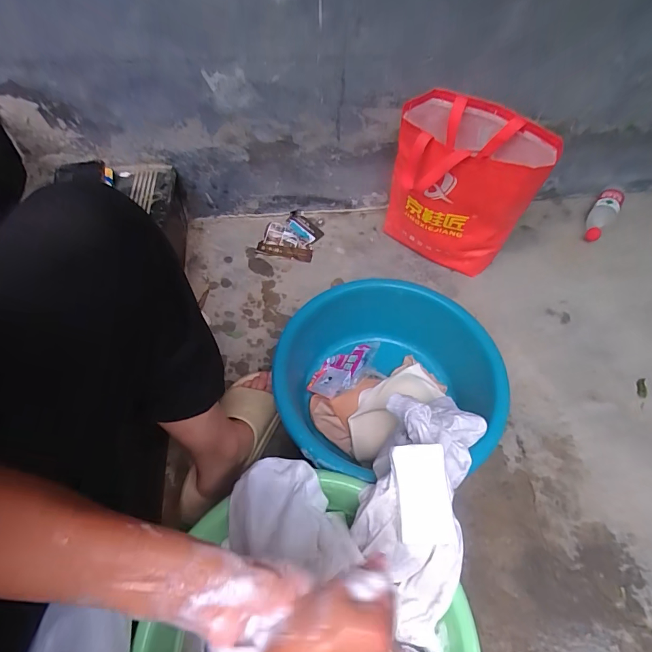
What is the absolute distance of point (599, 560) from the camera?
1.983 feet

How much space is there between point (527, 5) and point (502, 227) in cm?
41.9

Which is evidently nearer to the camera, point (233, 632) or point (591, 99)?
point (233, 632)

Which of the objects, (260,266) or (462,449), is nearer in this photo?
(462,449)

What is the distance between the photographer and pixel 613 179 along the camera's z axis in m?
1.107

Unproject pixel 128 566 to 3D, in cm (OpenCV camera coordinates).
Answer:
(-15.0, 18.3, 29.9)

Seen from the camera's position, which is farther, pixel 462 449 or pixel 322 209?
pixel 322 209

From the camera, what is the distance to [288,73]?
0.762m

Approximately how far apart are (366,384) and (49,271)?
51.5cm

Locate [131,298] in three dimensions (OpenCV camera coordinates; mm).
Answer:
(-217, -31, 438)

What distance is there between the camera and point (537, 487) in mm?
666

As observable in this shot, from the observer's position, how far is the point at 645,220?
1038 millimetres

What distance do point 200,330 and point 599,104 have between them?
1049 millimetres

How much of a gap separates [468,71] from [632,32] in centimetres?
31.1

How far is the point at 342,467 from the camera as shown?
1.788 feet

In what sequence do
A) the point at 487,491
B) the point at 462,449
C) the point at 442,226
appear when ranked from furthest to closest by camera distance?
the point at 442,226
the point at 487,491
the point at 462,449

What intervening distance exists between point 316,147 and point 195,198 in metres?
0.313

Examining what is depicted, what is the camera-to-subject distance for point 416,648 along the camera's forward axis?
1.519 ft

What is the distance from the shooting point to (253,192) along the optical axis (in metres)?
0.965

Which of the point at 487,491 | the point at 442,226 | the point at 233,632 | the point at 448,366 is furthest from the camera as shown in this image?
the point at 442,226

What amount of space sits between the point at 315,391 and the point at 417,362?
0.742 ft

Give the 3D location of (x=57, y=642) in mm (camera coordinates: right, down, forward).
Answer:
(-269, 317, 393)

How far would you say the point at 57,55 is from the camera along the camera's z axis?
0.684 metres
